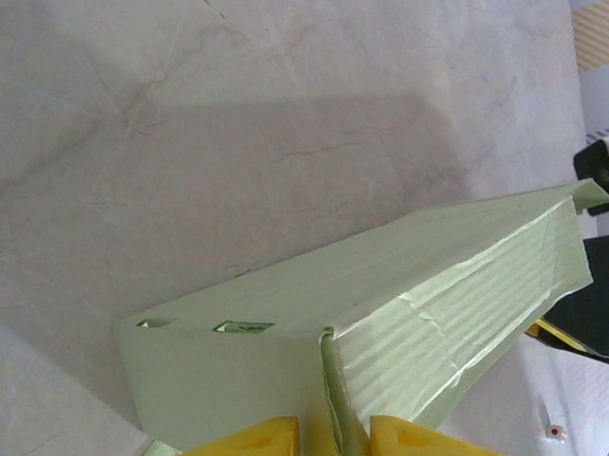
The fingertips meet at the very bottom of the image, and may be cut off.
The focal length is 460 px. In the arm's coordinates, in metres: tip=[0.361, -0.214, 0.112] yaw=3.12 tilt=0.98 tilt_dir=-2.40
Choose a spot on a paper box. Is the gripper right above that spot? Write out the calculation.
Paper box: pixel (383, 322)
Where the gripper would land: (332, 441)
Error right in the image ≈ 0.006 m
Error up in the image ≈ 0.024 m
Image right, in the arm's axes = (cos(yaw), sin(yaw)) = (cos(3.12), sin(3.12)) = (-1.000, 0.022)
Image up, in the arm's axes = (-sin(yaw), cos(yaw)) = (-0.022, -1.000)
Move = error right × image right + error up × image up = 0.006 × (-1.000, 0.022) + 0.024 × (-0.022, -1.000) = (-0.007, -0.024) m
Target = tip + move = (0.361, -0.214) + (-0.007, -0.024) = (0.354, -0.238) m
Distance to move = √((-0.007)² + (-0.024)²) = 0.025 m
Lined up (within 0.02 m)? 0.025 ≥ 0.02, so no
